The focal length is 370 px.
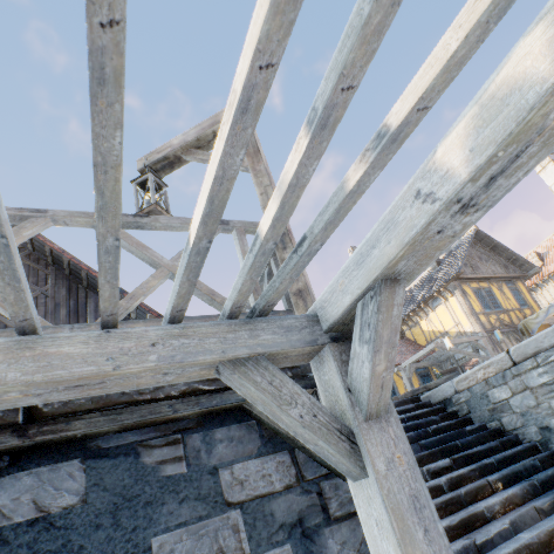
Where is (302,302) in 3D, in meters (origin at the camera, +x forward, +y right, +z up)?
(3.18, 0.23, -0.23)

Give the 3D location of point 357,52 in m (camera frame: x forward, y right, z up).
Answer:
(0.90, 0.19, 0.53)

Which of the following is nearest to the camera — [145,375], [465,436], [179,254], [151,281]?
[145,375]

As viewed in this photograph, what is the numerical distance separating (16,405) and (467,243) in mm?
21139

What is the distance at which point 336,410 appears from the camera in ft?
6.28

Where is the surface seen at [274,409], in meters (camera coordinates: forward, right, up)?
(1.77, -0.01, -0.64)

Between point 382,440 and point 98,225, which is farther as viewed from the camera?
point 382,440

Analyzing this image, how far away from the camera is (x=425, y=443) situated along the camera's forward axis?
5.84 metres

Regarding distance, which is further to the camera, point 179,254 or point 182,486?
point 179,254

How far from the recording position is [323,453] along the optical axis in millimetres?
1772

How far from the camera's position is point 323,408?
180 centimetres

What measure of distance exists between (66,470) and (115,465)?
24 centimetres

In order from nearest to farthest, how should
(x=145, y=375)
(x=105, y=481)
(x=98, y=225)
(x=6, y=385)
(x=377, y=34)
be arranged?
(x=377, y=34)
(x=98, y=225)
(x=6, y=385)
(x=145, y=375)
(x=105, y=481)

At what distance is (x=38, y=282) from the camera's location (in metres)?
8.58

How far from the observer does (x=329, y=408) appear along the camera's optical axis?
77.8 inches

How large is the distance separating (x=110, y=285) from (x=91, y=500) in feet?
4.35

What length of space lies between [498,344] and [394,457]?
18190 millimetres

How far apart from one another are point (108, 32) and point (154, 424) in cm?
212

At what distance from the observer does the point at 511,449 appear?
18.6ft

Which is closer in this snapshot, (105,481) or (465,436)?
(105,481)

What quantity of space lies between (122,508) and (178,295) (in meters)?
1.28

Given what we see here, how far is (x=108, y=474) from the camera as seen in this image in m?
2.08

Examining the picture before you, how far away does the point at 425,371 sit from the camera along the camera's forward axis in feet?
60.1
